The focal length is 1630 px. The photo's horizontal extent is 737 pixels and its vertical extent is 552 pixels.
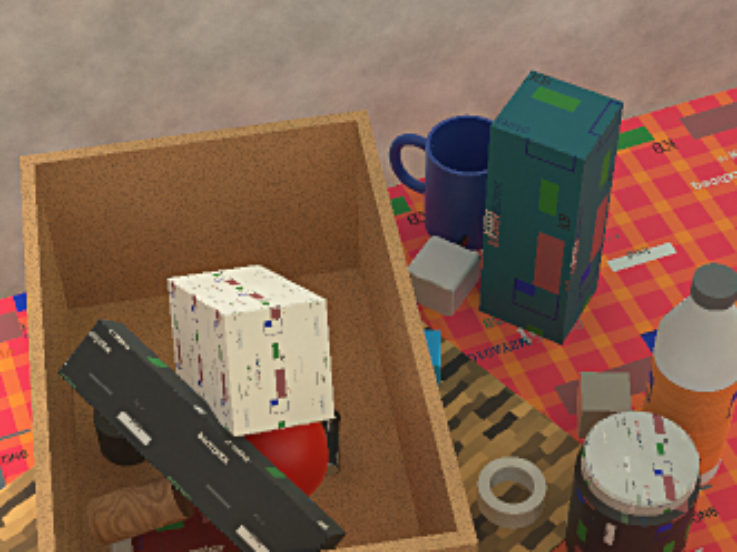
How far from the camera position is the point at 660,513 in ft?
3.51

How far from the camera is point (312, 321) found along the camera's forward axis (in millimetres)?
1037

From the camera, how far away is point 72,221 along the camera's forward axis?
1.24m

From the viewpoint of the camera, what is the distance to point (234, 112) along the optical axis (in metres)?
1.64

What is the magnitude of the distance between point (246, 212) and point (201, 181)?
0.169 feet

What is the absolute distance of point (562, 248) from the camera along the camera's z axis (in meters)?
1.21

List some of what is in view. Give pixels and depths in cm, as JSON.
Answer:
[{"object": "box", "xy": [252, 348], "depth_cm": 102.5}]

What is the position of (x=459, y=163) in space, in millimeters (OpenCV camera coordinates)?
(76, -94, 1370)

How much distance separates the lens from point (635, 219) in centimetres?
137.8

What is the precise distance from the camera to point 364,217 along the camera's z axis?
1250 millimetres

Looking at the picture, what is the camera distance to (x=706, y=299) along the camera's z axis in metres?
1.07

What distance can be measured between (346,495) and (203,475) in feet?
0.60

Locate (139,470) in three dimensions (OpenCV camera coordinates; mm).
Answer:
(-171, 145, 1210)
